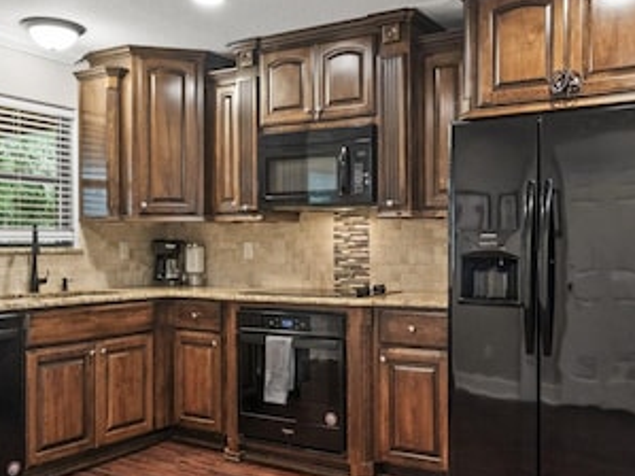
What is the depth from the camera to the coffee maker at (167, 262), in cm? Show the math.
Edge pixels: (169, 238), (169, 285)
Physical size across the view ≈ 34.0 cm
Size in the image = 285 - 238 = 47 px
Focal length ≈ 720 px
Depth = focal length * physical size / size in the image = 720 * 34.0 / 47 = 520.9 cm
